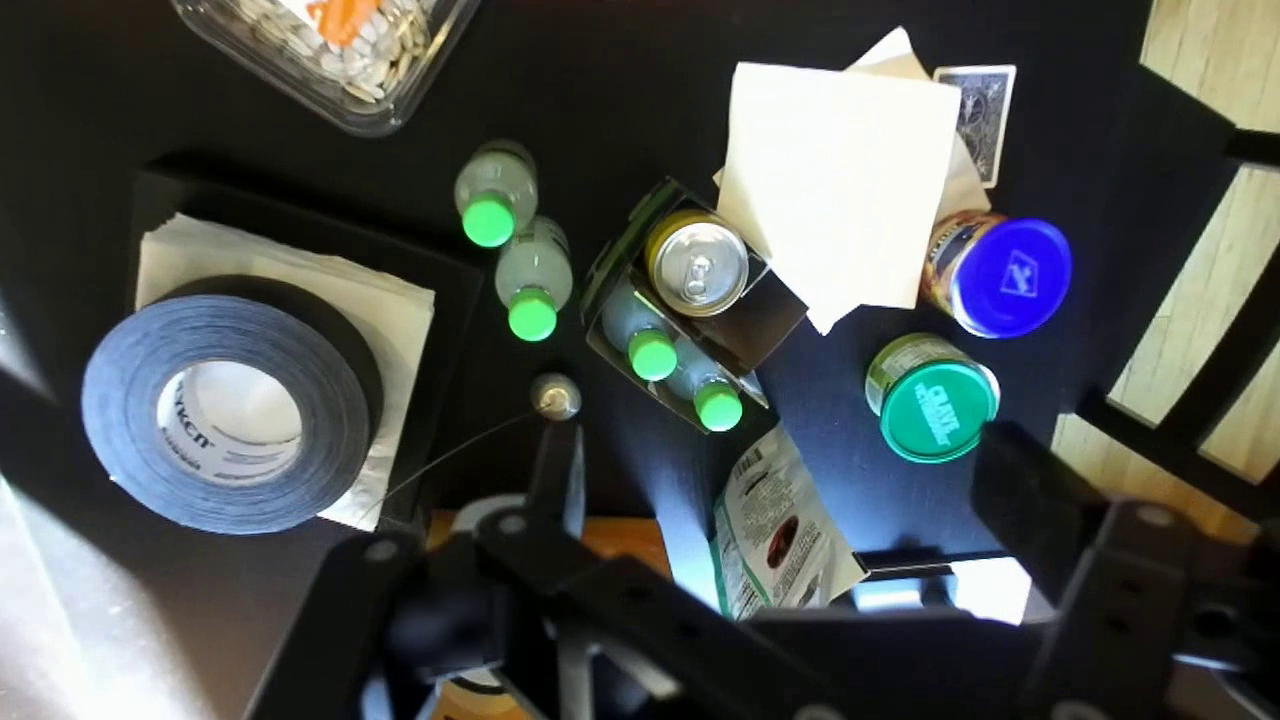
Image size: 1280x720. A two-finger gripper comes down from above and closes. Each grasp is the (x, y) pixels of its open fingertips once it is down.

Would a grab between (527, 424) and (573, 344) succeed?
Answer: Yes

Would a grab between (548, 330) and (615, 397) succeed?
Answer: No

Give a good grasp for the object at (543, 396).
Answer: [[520, 355], [592, 417]]

